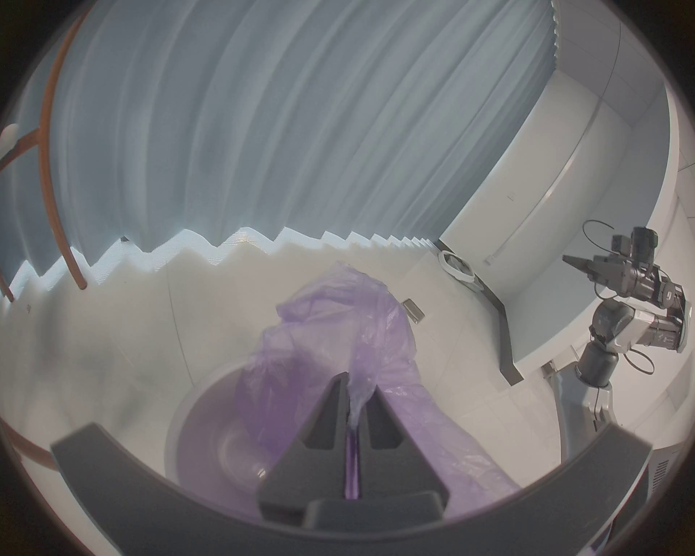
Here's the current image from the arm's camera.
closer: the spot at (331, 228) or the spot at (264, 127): spot at (264, 127)
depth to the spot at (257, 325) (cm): 46
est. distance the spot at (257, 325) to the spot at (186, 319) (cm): 18
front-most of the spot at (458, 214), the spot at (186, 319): spot at (186, 319)
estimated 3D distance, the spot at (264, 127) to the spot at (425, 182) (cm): 96
